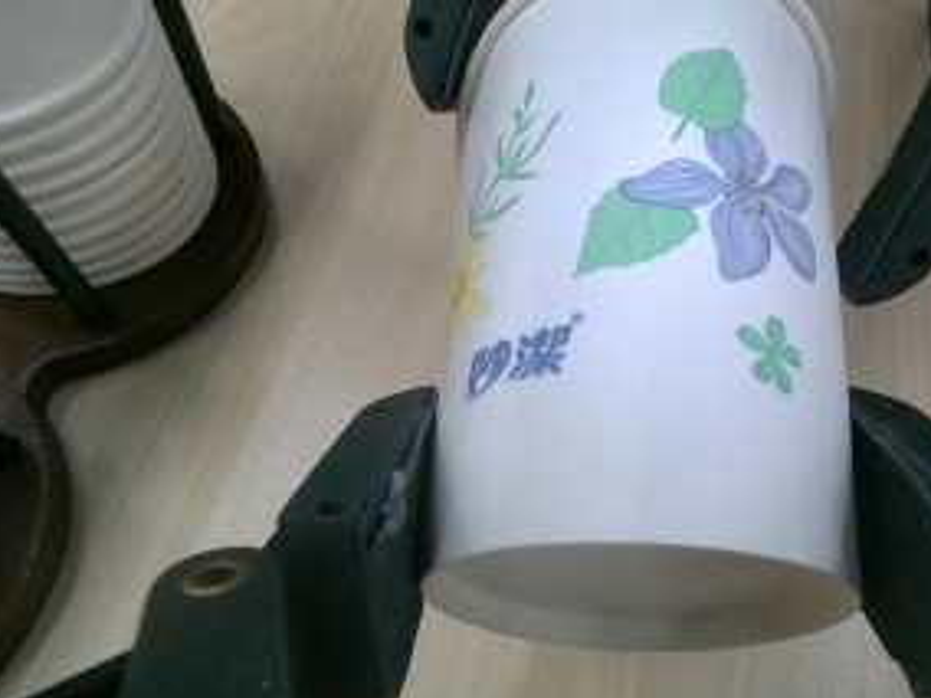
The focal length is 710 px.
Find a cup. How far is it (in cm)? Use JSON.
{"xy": [644, 476], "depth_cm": 6.3}
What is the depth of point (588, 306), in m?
0.071
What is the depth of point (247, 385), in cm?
18.4
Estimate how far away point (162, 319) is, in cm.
17.8
